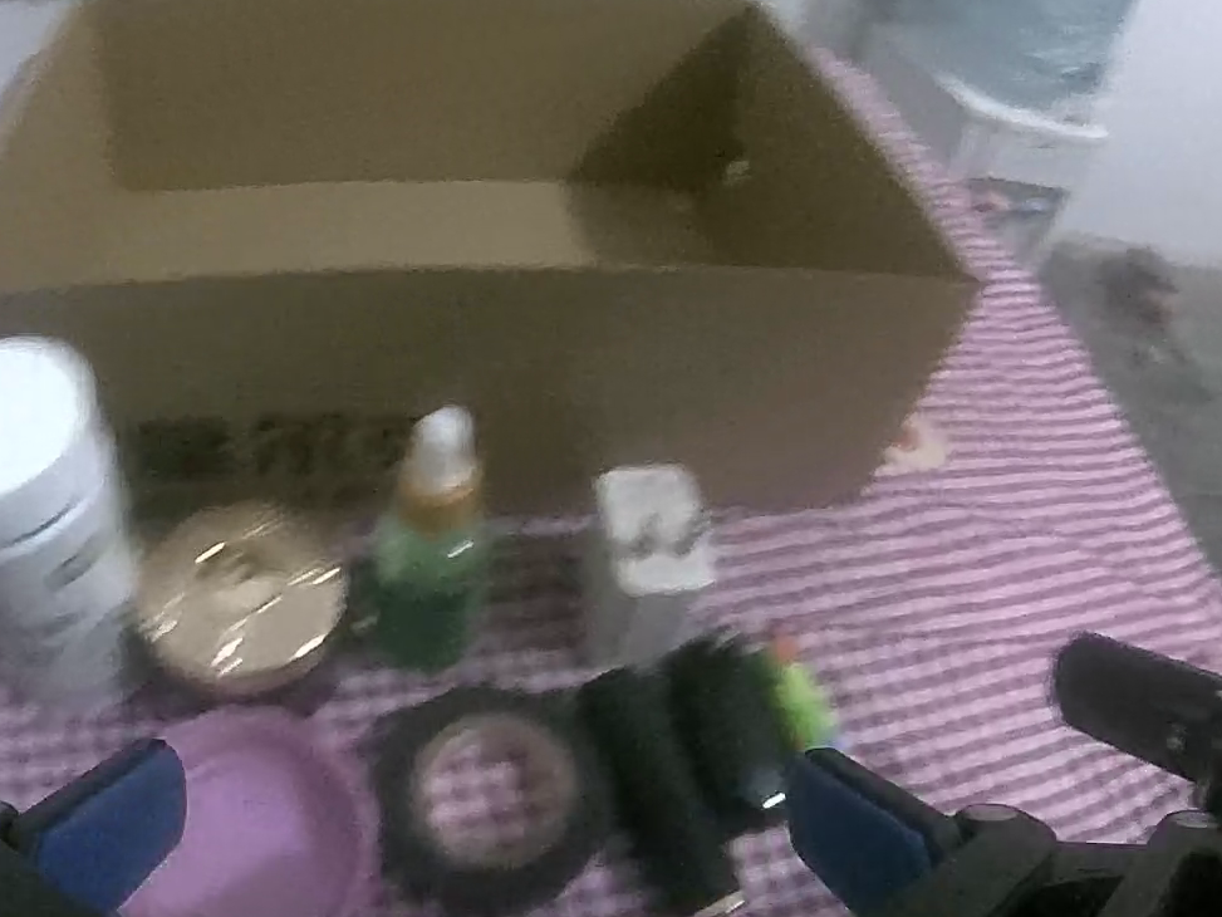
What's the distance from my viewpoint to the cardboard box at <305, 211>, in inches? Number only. 15.8
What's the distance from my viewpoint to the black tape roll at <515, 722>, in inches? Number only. 10.3
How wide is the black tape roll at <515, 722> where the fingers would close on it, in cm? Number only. 6.1
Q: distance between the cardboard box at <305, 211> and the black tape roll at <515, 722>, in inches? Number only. 10.1
